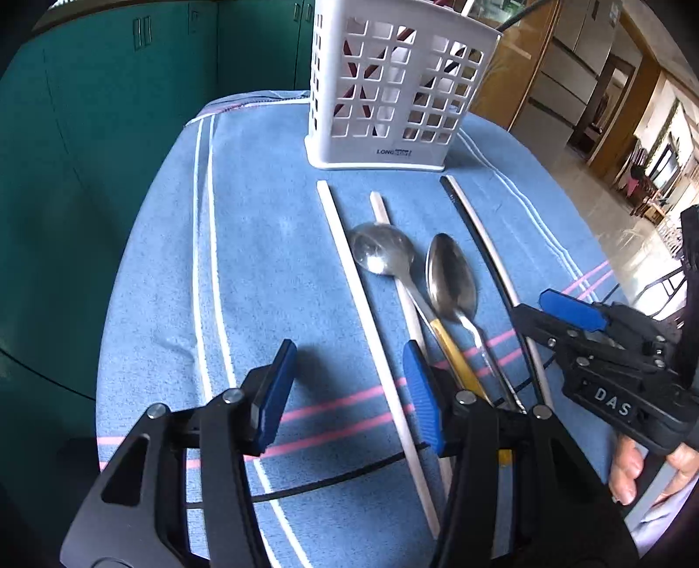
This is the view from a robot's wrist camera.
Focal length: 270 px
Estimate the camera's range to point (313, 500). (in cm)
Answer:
around 9 centimetres
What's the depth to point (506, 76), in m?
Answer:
around 0.76 metres
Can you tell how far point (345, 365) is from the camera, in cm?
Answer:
around 13 centimetres
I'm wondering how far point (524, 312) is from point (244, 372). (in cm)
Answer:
around 16 centimetres
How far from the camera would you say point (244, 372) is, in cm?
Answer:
around 12 centimetres
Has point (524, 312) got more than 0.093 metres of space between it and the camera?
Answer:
yes
